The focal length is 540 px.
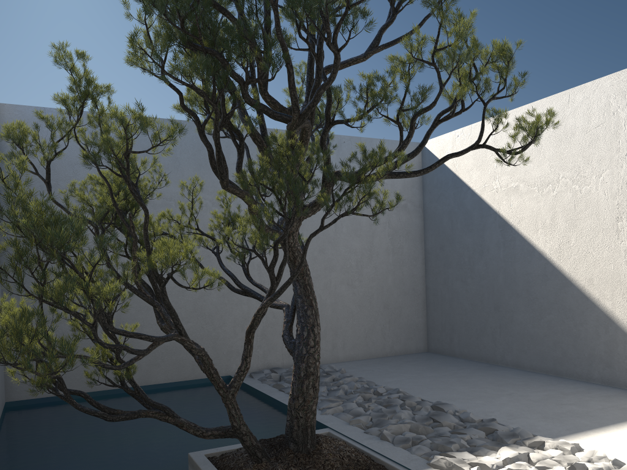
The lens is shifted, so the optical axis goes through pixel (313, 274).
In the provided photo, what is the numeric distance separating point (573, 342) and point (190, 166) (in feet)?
13.9

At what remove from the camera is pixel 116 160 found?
2.26 m

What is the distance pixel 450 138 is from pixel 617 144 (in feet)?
7.22

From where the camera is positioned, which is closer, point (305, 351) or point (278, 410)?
point (305, 351)

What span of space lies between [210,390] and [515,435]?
10.0ft

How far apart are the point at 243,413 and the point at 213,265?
192 centimetres

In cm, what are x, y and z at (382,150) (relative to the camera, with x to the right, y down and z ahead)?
(29, -52, 229)

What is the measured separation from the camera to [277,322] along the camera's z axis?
6.19 metres

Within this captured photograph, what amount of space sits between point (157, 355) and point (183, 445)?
2.04 m

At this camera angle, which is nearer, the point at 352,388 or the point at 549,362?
the point at 352,388

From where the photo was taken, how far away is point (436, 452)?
10.6 ft

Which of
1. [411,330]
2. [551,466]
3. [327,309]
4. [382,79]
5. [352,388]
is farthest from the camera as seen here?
[411,330]

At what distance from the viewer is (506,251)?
5.87 metres

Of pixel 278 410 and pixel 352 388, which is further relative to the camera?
pixel 352 388

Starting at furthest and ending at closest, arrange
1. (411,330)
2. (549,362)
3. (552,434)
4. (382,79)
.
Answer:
(411,330) > (549,362) > (552,434) > (382,79)

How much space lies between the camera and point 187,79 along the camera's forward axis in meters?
2.06

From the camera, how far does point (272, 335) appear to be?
616 centimetres

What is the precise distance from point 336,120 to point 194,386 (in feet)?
12.5

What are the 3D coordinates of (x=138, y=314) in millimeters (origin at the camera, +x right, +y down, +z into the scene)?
(-1780, 413, 5514)

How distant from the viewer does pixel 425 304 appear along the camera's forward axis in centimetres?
712

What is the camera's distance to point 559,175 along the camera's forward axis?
17.2 ft

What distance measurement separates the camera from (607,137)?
4787 mm

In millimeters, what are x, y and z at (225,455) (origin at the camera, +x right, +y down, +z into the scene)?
(-532, 1092, 3258)
